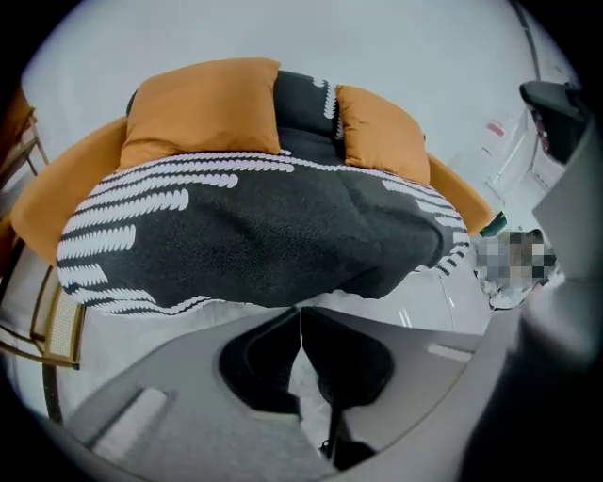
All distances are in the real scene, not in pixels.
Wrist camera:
1. distance the point at [334, 146] and the point at [265, 185]
45.1cm
2. Estimate the true distance between the point at [407, 216] and the point at [318, 233].
25.8cm
3. Which of the point at [186, 276] and the point at [265, 185] is at the front, depth-wise?
the point at [186, 276]
4. How far does the point at [334, 146] lie from the point of view of this shot?
54.1cm
5. Tell me by how much the point at [407, 216] is farther from the camera than the point at [318, 233].
6.7cm
6. Guess how far the point at [325, 224] is from the lens.
25.7cm
